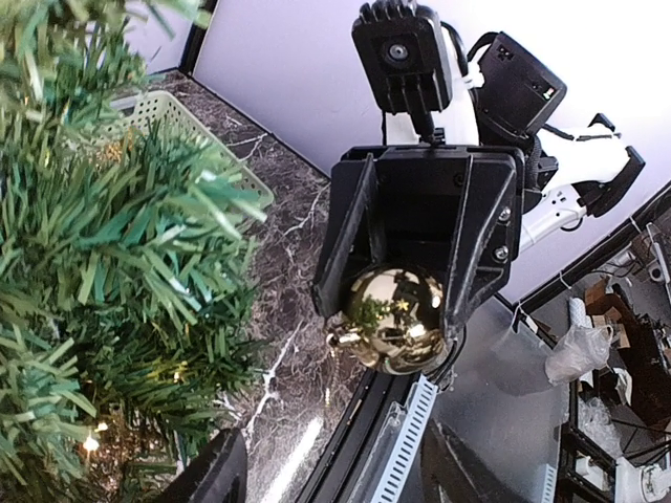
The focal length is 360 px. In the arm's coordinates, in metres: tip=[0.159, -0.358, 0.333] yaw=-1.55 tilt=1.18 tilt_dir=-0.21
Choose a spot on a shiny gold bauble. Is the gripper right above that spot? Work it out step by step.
Shiny gold bauble: at (390, 327)
Where the gripper would land: (189, 480)
Offset right in the picture ≈ 0.025 m
Offset up in the picture ≈ 0.044 m
Picture right, in the arm's axes = (cos(yaw), sin(yaw)) = (cos(-1.55), sin(-1.55)) = (0.021, -1.000)
Picture up, in the arm's axes = (-sin(yaw), cos(yaw)) = (1.000, 0.021)
Move = offset right * picture right + offset up * picture up = 0.025 * (0.021, -1.000) + 0.044 * (1.000, 0.021) = (0.045, -0.024) m
New position = tip + move = (0.159, -0.358) + (0.045, -0.024) = (0.204, -0.382) m
Length of the move = sqrt(0.045^2 + (-0.024)^2) = 0.051 m
Lined up (within 0.02 m)? 0.051 >= 0.02, so no
